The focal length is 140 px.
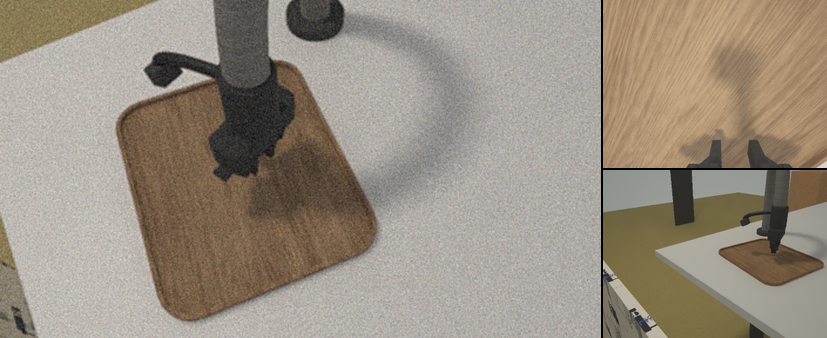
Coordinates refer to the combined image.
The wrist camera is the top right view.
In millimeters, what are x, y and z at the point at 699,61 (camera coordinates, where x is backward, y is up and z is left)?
(-114, 18, 12)

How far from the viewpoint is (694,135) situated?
15.1cm

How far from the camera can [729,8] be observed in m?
0.10

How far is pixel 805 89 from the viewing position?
0.12m

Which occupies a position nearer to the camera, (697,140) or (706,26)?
(706,26)

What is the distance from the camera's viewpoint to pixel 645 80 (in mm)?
123

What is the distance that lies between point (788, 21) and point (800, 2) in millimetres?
13

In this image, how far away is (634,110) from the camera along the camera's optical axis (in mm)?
138

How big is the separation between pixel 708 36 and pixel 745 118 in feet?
0.27

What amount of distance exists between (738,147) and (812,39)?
12.3cm

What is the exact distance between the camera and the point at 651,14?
0.10 meters

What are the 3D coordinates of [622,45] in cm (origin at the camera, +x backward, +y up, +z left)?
(-11.0, 2.9, 7.1)

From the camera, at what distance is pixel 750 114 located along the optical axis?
0.448ft

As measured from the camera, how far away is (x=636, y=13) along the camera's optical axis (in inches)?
3.93

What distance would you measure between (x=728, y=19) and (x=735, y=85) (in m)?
0.05

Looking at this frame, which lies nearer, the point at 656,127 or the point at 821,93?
the point at 821,93

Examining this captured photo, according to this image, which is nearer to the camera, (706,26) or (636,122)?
(706,26)
